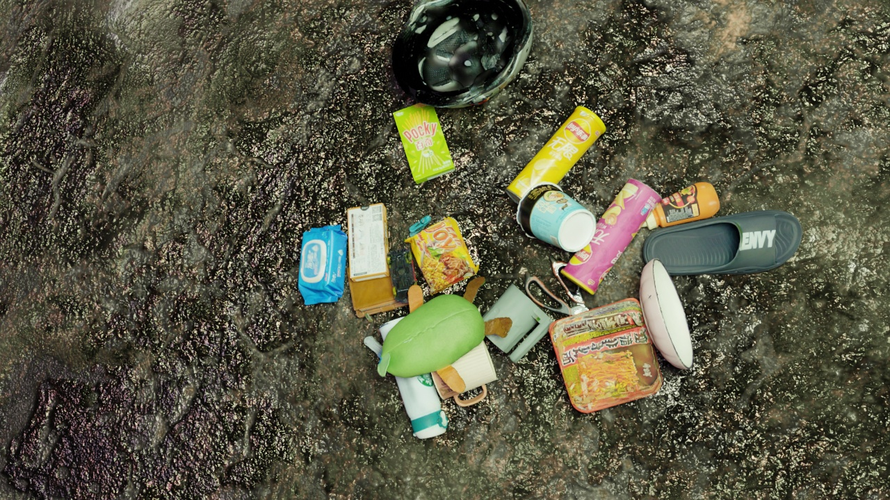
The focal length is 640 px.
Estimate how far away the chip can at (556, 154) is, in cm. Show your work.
Opposite edges: (595, 114), (515, 202)
Actual size across the line of sight ≈ 22.8 cm
Size in the image = √((595 − 515)² + (202 − 114)²) = 119 px
Depth = focal length × actual size ÷ size in the image = 640 × 22.8 ÷ 119 = 122.6 cm
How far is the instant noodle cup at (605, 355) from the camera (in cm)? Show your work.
Opposite edges: (593, 308), (622, 403)
Actual size across the line of sight ≈ 17.4 cm
Size in the image = √((622 − 593)² + (403 − 308)²) = 99 px
Depth = focal length × actual size ÷ size in the image = 640 × 17.4 ÷ 99 = 112.5 cm
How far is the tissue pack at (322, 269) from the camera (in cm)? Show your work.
Opposite edges: (325, 226), (320, 303)
Actual size across the line of sight ≈ 15.2 cm
Size in the image = √((325 − 320)² + (303 − 226)²) = 77 px
Depth = focal length × actual size ÷ size in the image = 640 × 15.2 ÷ 77 = 126.3 cm
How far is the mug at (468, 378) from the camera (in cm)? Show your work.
Opposite edges: (439, 396), (493, 363)
Actual size across the line of sight ≈ 11.5 cm
Size in the image = √((493 − 439)² + (396 − 363)²) = 63 px
Depth = focal length × actual size ÷ size in the image = 640 × 11.5 ÷ 63 = 116.8 cm
